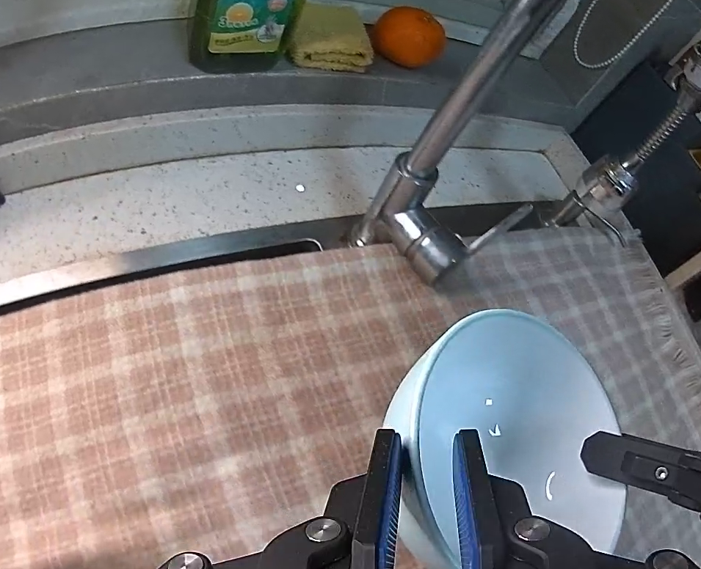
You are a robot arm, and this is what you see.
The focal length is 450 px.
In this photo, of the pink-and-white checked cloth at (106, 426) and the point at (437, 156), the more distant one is the point at (437, 156).
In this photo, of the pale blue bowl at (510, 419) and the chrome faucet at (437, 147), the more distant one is the chrome faucet.
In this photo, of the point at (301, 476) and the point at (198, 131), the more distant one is the point at (198, 131).
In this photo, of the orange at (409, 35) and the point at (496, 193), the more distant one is the point at (496, 193).
